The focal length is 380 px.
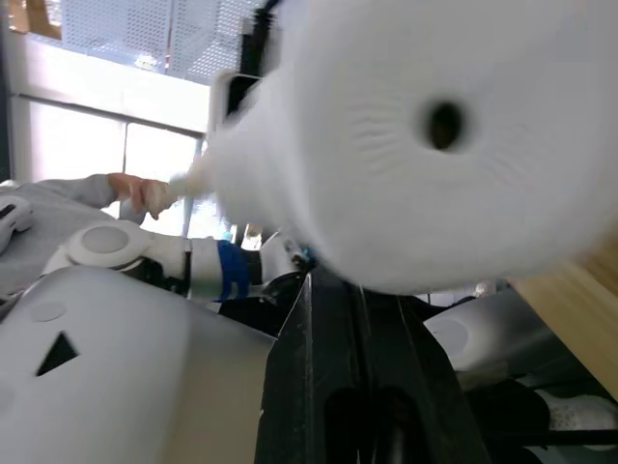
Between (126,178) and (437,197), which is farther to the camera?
(126,178)

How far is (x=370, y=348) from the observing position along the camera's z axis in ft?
0.206

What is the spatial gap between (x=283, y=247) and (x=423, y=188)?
12.63 inches

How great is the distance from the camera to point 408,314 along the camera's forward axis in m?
0.070

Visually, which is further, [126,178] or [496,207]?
[126,178]

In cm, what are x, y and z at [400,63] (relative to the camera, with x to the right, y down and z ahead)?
(1.3, -2.5, 5.5)

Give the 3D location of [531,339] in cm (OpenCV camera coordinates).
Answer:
(22.4, 10.9, 38.2)

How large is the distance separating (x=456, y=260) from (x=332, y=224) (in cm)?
2.1

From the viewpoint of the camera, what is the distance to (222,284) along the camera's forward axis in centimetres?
37.0

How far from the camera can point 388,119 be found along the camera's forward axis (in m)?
0.057

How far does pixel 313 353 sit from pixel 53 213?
3.497 ft

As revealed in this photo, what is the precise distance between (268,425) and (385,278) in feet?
0.097

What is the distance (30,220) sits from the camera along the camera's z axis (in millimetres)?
882

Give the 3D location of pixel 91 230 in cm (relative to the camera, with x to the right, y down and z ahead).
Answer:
(-20.1, -0.1, 34.4)

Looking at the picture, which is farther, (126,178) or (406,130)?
(126,178)

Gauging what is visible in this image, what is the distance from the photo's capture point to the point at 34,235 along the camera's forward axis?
879 millimetres

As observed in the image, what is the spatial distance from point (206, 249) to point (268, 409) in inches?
12.91

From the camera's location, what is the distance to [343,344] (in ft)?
0.205

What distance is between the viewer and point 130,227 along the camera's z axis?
0.362 m

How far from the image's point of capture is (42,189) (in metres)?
0.939

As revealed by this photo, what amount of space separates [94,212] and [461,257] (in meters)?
1.058
